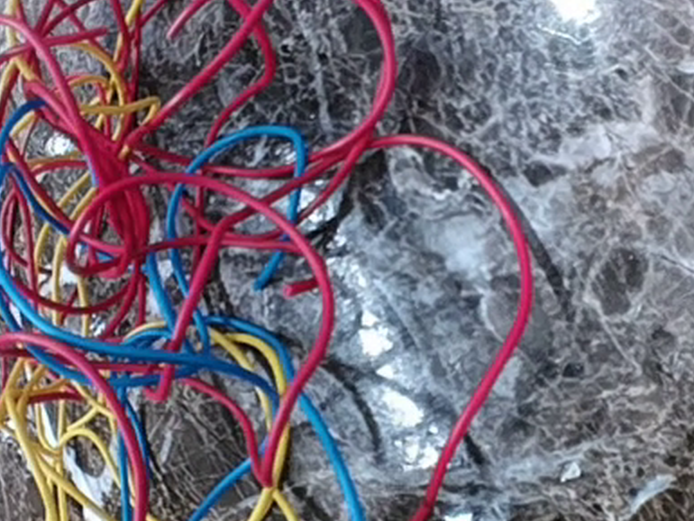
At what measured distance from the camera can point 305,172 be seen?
0.111 meters

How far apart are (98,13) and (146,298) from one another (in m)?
0.098

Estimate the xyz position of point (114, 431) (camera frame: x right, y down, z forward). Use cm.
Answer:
(-6.2, 4.6, 15.3)

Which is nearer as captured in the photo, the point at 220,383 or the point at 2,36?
the point at 220,383

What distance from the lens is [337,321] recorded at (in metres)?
0.118

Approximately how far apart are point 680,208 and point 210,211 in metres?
0.098

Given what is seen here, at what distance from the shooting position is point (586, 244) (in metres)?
0.093

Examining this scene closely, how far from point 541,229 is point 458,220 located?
15mm

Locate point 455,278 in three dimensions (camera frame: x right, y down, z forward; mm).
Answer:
(19, 3, 106)

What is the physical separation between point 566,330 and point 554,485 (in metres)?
0.026

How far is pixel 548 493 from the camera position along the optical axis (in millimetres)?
93

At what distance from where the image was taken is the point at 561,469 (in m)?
0.093

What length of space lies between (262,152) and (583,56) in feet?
0.227

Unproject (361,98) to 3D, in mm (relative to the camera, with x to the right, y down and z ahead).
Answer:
(3, -32, 119)

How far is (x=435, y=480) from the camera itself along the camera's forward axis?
100 millimetres

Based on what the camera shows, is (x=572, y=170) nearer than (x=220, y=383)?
Yes

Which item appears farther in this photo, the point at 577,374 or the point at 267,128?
the point at 267,128

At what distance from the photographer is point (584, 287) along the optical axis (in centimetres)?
9.3

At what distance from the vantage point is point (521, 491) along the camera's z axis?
3.78 inches

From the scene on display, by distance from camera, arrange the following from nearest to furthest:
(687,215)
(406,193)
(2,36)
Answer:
(687,215), (406,193), (2,36)

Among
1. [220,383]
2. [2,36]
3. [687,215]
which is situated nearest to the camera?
[687,215]

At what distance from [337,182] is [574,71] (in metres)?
0.047

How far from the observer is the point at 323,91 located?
0.124 meters
